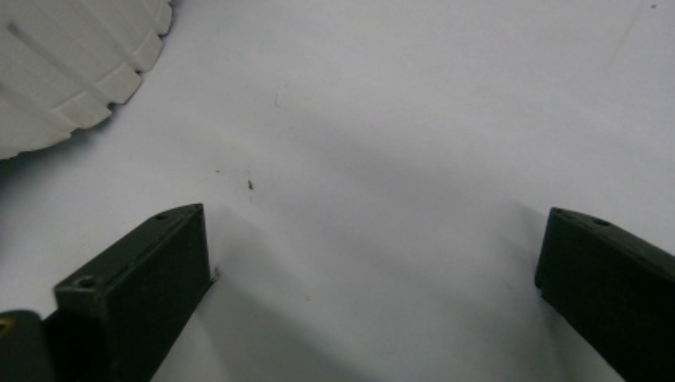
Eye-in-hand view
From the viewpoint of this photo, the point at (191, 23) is 19 centimetres away.
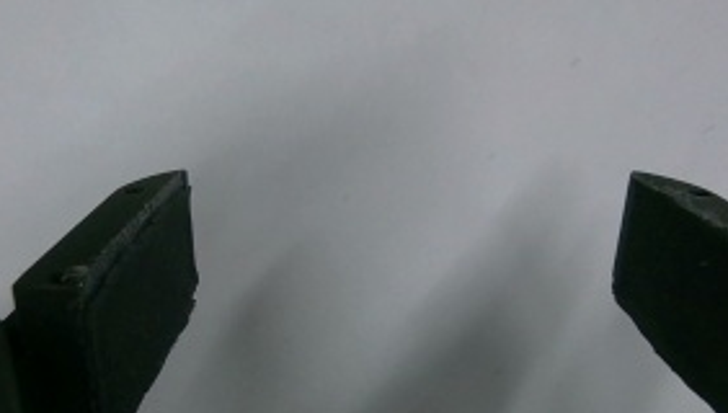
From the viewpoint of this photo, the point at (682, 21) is 17 centimetres away.
